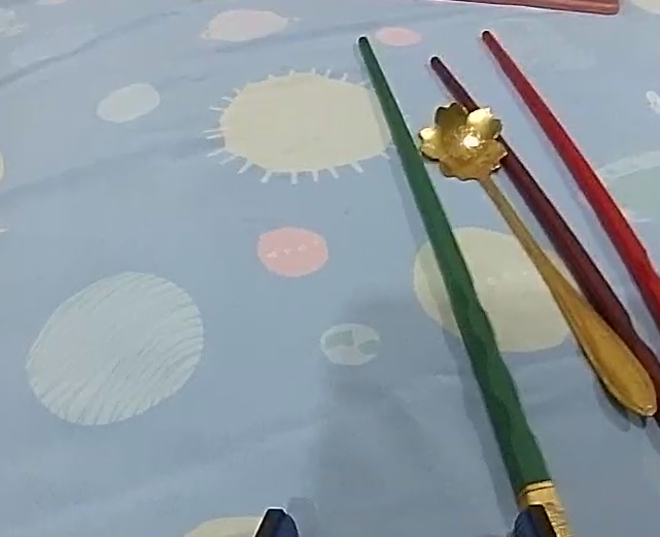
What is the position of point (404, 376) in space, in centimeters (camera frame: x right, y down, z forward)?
(1.8, 2.6, 15.0)

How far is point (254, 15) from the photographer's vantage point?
0.921 feet

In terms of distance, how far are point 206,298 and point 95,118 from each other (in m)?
0.107

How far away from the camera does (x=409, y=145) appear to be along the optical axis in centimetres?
20.9

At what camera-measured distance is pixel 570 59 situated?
0.850 ft

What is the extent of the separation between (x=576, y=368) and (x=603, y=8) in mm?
244

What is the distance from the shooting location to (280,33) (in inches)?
10.53

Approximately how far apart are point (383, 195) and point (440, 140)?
0.091ft

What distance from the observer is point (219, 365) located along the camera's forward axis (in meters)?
0.152

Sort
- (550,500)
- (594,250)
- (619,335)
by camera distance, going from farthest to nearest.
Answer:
(594,250), (619,335), (550,500)

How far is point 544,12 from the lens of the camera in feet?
0.958

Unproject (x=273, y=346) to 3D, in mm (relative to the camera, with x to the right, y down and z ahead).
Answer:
(-14, 19, 156)

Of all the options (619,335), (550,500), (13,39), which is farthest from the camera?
(13,39)

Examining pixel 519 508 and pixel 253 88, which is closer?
pixel 519 508

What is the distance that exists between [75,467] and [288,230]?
0.290 feet

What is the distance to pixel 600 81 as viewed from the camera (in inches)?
9.74

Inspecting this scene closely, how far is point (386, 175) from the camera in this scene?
200mm

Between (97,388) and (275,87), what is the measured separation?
13.7 cm

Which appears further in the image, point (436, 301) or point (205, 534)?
point (436, 301)

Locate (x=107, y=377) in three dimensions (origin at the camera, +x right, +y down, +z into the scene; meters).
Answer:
(-0.056, 0.026, 0.150)

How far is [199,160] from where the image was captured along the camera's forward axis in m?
0.207

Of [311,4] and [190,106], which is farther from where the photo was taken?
[311,4]

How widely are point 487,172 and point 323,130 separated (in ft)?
0.190
